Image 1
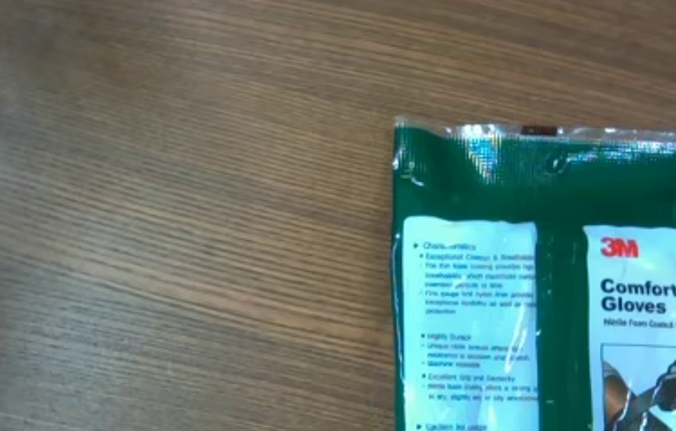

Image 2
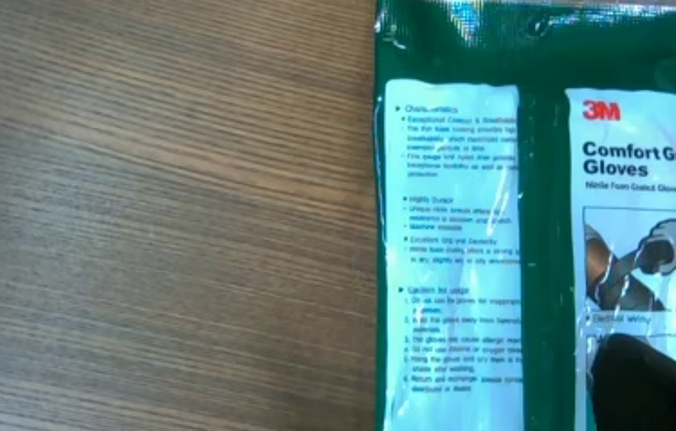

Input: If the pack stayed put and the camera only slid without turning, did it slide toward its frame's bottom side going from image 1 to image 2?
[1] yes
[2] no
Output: [1] yes
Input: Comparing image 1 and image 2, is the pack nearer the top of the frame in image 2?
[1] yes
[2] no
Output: [1] yes
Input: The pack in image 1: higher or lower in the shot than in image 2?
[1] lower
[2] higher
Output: [1] lower
